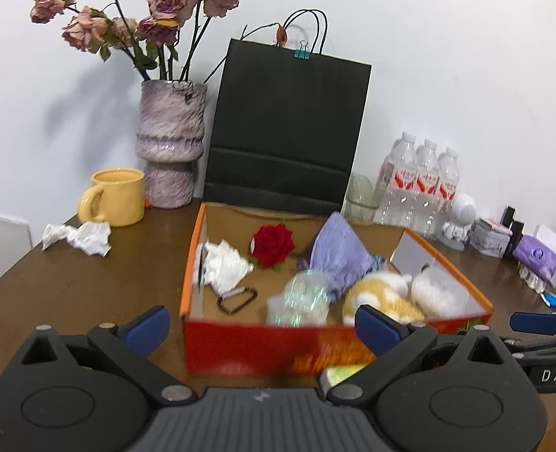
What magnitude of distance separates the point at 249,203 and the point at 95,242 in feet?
0.903

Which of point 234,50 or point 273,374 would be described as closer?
point 273,374

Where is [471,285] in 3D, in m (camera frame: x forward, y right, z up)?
(0.301, 0.244, -0.072)

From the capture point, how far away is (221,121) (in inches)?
18.57

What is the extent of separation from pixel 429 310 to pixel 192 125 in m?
0.463

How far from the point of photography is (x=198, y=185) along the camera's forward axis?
61.0 cm

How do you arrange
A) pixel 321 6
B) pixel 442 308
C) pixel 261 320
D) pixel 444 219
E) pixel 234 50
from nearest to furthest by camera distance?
pixel 442 308 → pixel 261 320 → pixel 234 50 → pixel 321 6 → pixel 444 219

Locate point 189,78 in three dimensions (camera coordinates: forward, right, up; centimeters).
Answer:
(53.5, -18.0, 31.0)

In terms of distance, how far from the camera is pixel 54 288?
0.865 feet

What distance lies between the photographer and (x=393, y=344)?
0.327ft

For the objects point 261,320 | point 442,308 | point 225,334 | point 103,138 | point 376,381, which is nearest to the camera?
point 376,381

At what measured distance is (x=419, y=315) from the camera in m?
0.263

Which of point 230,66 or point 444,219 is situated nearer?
point 230,66

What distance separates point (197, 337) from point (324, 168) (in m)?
0.390

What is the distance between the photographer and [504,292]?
0.460m

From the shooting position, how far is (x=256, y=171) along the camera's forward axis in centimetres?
50.8

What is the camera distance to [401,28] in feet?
1.632

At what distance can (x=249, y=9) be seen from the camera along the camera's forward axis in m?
0.480

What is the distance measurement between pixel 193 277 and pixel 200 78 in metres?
0.465

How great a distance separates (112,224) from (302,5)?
0.564 metres

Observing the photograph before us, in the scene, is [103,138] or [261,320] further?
[103,138]

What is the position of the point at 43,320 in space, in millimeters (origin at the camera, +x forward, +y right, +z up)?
(217, -241, -96)

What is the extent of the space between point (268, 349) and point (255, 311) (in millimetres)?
106
